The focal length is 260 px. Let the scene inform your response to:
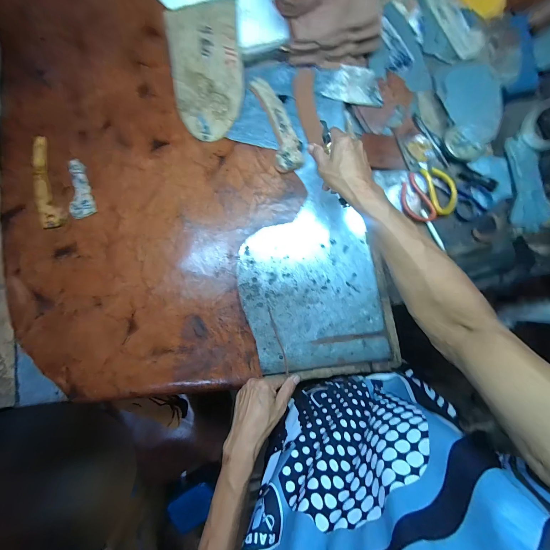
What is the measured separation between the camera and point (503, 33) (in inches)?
20.04

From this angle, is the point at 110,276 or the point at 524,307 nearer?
the point at 110,276

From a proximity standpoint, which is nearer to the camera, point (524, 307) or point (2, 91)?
point (2, 91)

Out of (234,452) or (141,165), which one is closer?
(234,452)

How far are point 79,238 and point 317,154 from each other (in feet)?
1.712

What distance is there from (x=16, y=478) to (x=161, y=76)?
181.2 centimetres

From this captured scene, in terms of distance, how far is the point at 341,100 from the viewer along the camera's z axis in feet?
1.709

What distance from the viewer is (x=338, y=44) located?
0.486m

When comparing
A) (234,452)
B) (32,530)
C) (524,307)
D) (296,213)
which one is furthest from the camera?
(32,530)

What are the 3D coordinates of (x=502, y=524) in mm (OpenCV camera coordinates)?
(129, 141, 145)

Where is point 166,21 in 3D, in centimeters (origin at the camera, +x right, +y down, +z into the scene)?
(-22.3, -52.0, 52.6)

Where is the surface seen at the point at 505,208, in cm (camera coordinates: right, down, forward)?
(45.4, -13.2, 50.5)

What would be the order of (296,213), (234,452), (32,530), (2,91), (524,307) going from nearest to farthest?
(234,452)
(296,213)
(2,91)
(524,307)
(32,530)

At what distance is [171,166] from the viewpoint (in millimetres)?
542

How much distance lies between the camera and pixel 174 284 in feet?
1.734

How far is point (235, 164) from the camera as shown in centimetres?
53.5

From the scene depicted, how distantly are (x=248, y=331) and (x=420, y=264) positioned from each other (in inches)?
12.77

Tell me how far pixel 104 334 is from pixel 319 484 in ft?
1.614

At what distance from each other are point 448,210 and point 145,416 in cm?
98.2

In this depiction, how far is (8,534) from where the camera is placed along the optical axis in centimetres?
114.0

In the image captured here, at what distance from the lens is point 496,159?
1.689 ft

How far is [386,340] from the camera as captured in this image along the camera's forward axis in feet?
1.565

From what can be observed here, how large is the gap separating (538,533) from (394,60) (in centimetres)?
71.3
